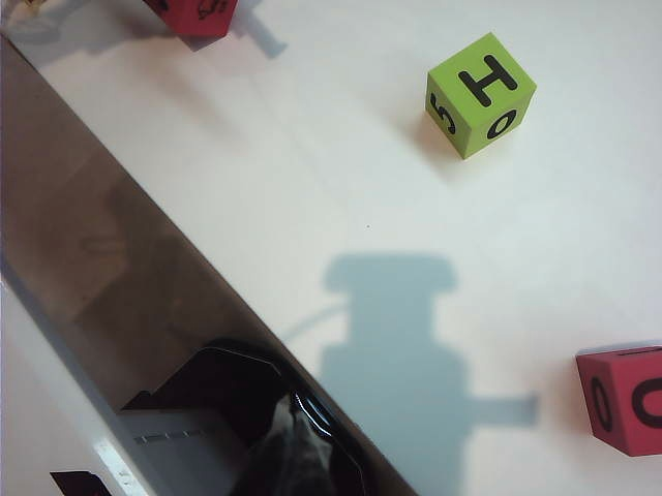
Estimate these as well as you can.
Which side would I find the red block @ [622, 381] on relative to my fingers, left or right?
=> right
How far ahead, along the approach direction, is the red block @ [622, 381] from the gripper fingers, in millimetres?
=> 121
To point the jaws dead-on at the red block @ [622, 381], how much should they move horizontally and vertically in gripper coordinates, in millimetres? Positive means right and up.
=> 161, -114
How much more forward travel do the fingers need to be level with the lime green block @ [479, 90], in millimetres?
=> 255
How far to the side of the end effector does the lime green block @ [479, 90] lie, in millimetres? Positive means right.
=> 96
